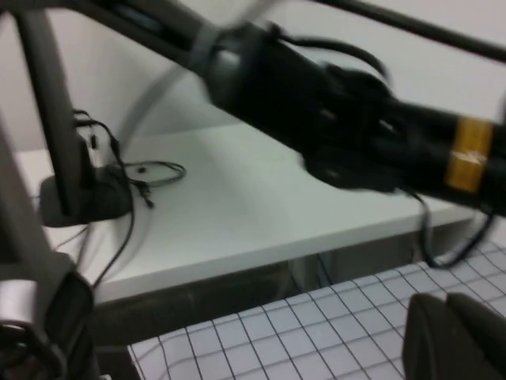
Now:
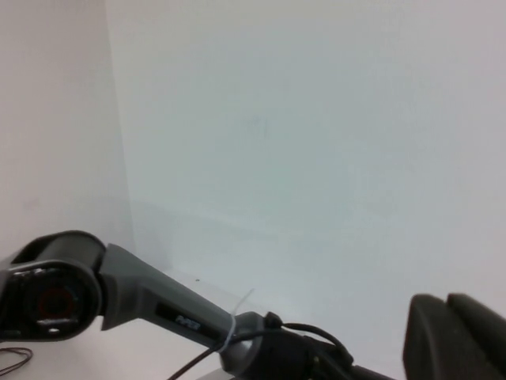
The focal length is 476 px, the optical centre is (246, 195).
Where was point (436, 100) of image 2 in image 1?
out of view
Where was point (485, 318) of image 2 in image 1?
on the gripper
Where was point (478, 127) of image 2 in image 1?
out of view
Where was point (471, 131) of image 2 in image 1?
out of view
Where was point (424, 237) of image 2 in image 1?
out of view
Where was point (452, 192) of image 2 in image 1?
out of view
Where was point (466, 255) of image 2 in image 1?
out of view
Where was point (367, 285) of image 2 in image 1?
out of view
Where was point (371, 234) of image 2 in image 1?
out of view
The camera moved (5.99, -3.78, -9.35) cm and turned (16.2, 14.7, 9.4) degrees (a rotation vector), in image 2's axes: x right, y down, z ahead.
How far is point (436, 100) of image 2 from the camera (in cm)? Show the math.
In image 1: out of view, so can't triangulate
Depth by eye: about 60.3 cm
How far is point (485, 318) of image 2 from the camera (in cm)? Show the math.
In image 1: it moves with the camera, so can't triangulate
Depth by eye: about 9.7 cm
